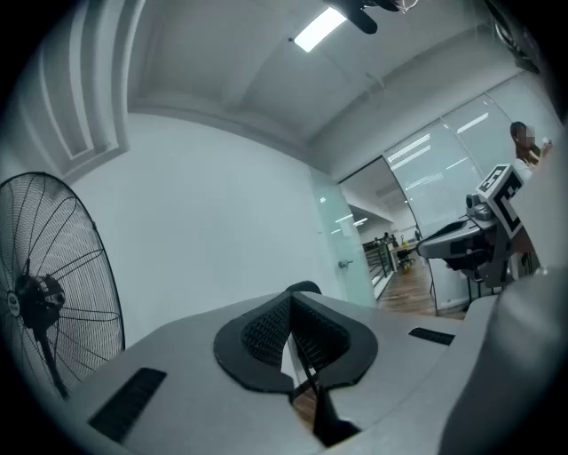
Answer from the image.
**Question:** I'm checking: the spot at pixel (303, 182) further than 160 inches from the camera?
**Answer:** No.

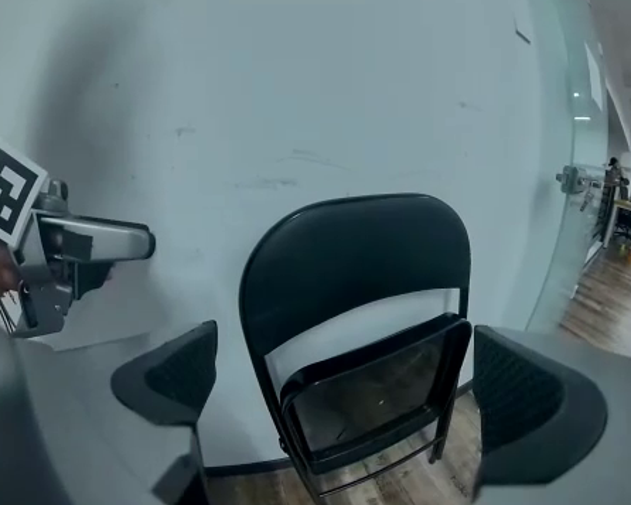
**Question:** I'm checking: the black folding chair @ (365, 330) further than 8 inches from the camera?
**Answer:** Yes.

